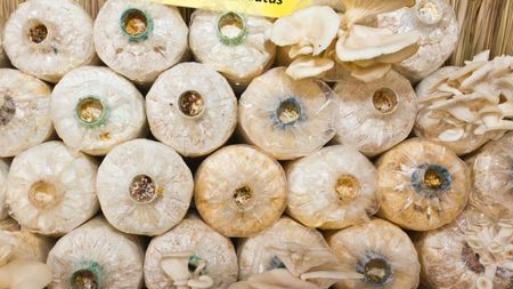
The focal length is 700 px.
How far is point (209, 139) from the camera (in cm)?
74.4
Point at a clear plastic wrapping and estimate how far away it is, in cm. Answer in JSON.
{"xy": [472, 258], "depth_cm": 77.5}
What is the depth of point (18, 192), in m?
0.740
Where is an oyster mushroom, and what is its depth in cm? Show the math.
Position in the image: (345, 32)
Opposite edges: (273, 40), (415, 31)
Apparent size = sqrt((415 - 273)**2 + (40 - 31)**2) = 142 px
Real size ~ 14.8 cm
Distance = focal length * real size / apparent size = 700 * 14.8 / 142 = 73.0 cm
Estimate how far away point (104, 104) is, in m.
0.727
